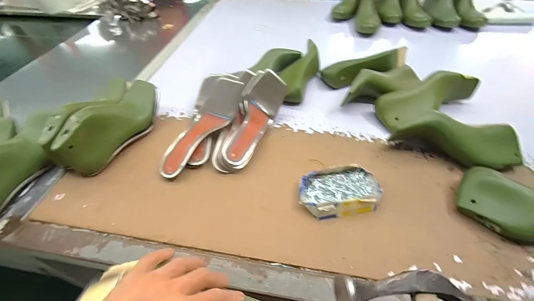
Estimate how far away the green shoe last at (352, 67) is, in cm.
65.1
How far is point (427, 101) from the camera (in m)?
0.52
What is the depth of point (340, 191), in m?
0.41
